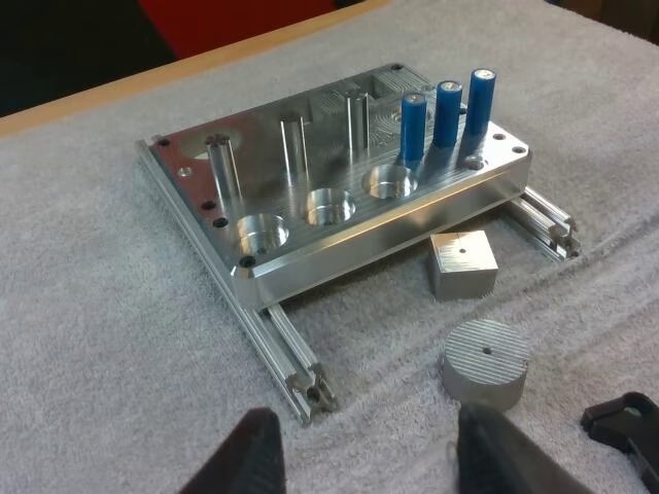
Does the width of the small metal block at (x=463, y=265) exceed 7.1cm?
no

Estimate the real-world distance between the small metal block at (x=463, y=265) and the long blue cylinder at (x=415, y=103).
11.9cm

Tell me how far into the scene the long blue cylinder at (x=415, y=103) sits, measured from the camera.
44.2cm

